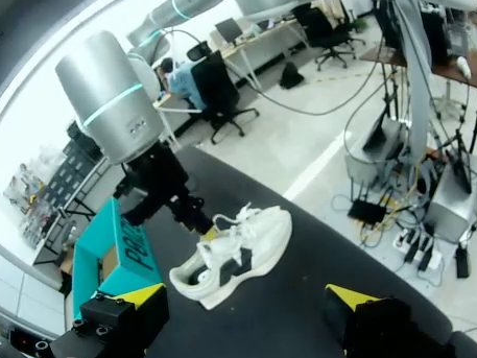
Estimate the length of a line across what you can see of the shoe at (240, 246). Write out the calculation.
True size ≈ 25.6 cm
Endpoints: (196, 299), (273, 207)
Apparent size = √((273 - 196)² + (299 - 207)²) = 120 px
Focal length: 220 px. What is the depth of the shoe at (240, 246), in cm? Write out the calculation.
Distance = focal length × true size / apparent size = 220 × 25.6 / 120 = 46.9 cm
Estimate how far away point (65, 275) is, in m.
2.44
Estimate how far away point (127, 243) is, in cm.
57.0
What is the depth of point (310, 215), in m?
0.49
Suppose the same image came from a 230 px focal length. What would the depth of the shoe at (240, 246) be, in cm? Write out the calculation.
Distance = focal length × true size / apparent size = 230 × 25.6 / 120 = 49.1 cm
